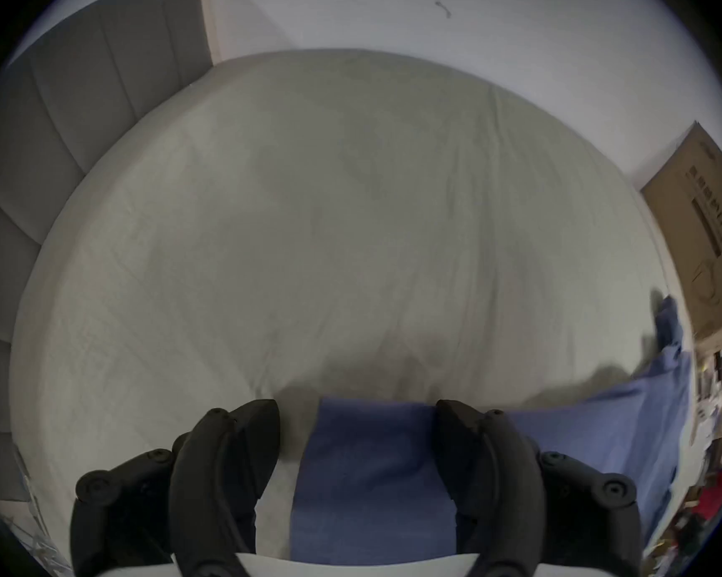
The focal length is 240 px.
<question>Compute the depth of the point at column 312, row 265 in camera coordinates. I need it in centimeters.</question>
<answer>12.0 cm.</answer>
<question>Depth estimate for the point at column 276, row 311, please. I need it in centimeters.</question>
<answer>10.8 cm.</answer>
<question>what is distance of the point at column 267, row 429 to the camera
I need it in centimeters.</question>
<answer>8.4 cm.</answer>
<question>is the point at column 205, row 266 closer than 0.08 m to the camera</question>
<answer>No.</answer>
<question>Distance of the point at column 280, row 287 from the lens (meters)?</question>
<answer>0.113 m.</answer>
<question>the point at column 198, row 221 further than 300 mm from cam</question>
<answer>No.</answer>
